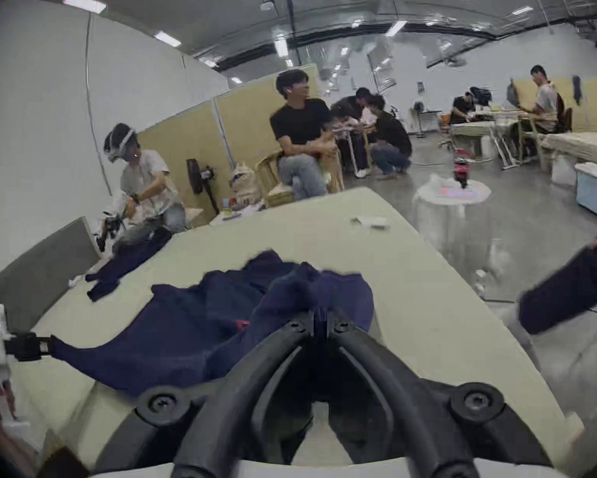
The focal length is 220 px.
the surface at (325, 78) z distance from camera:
18.9ft
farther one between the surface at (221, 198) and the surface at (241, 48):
The surface at (241, 48)
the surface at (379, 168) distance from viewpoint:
8.8ft
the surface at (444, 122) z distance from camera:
19.2ft
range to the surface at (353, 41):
16.6ft
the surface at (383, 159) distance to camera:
8.3ft
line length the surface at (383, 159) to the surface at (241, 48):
19.8ft
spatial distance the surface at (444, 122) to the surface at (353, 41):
13.9ft
